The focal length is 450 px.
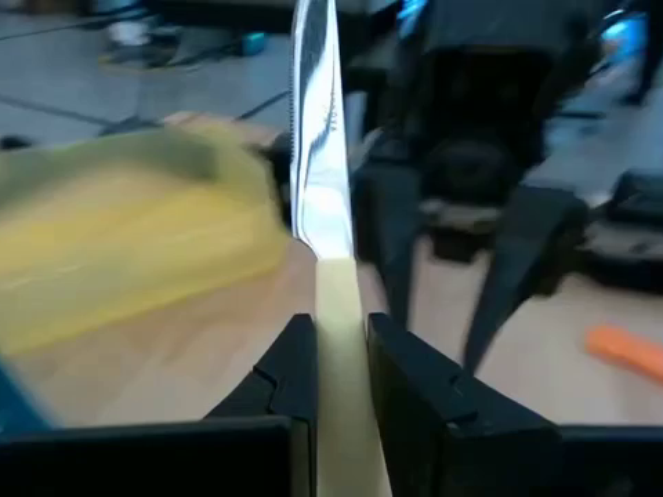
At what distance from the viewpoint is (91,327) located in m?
0.30

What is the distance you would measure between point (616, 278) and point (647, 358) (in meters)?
0.14

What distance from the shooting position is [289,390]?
0.07m

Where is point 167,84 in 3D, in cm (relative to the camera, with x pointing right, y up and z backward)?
(-119.1, 118.7, -316.7)

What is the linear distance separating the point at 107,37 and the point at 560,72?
15.764 feet

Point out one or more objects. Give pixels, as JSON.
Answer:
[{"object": "blade", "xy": [314, 131]}]

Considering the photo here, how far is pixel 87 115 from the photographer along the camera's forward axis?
8.498ft

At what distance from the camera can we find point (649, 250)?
18.8 cm

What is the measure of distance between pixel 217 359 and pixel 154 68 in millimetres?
3772

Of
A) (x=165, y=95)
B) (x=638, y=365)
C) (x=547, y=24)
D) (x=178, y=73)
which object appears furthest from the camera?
(x=178, y=73)

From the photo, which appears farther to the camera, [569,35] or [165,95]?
[165,95]

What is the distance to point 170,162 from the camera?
1.529 ft

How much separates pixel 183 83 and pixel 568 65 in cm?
346.7

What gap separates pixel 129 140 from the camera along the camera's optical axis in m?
0.44

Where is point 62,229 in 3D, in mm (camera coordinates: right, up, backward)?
(-243, 17, -386)

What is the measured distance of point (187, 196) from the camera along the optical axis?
45.3cm

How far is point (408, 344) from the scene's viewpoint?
0.09m

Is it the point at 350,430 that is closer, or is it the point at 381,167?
the point at 350,430
